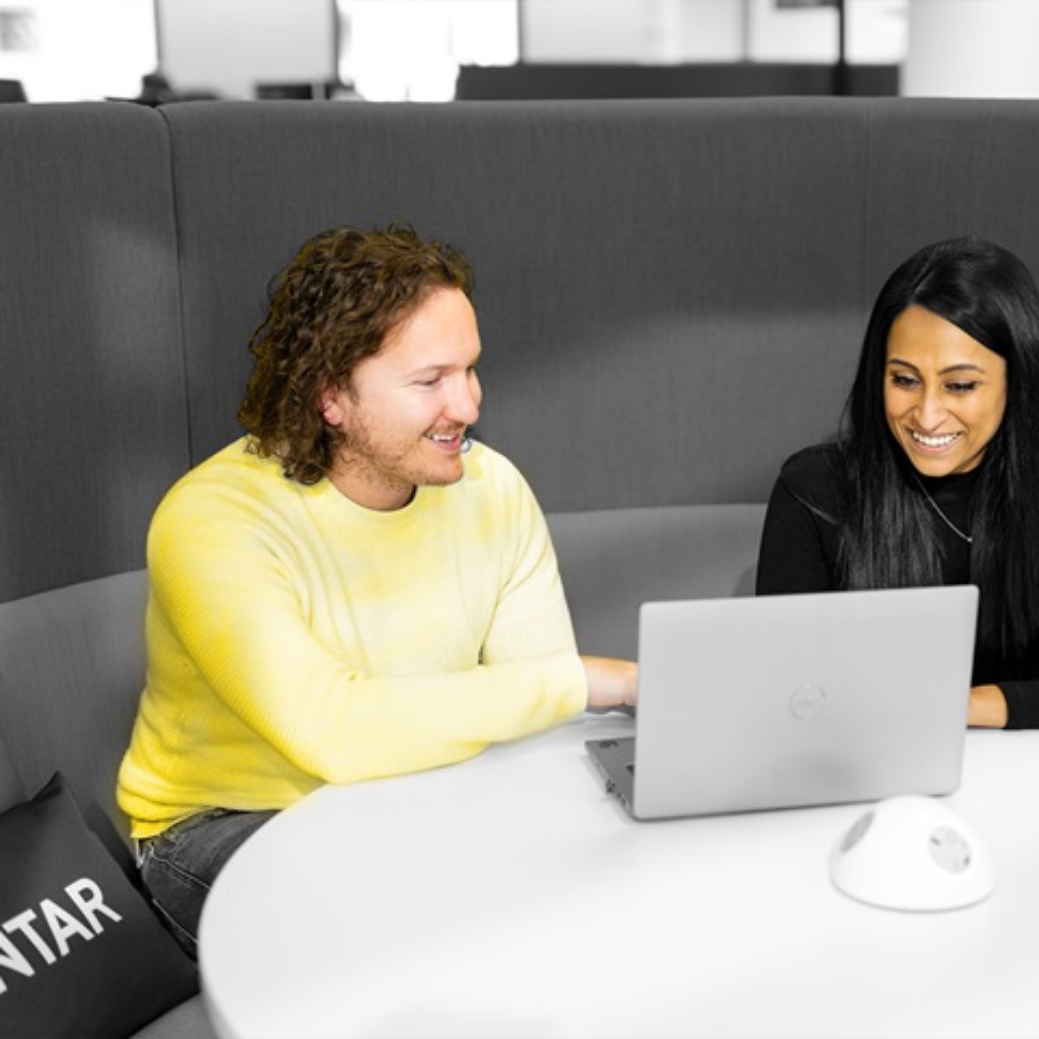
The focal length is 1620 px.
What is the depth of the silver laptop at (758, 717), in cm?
155.8
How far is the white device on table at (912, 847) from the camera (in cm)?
143.9
